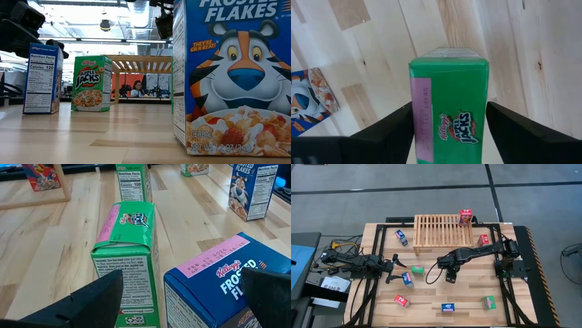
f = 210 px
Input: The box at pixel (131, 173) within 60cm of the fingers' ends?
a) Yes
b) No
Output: a
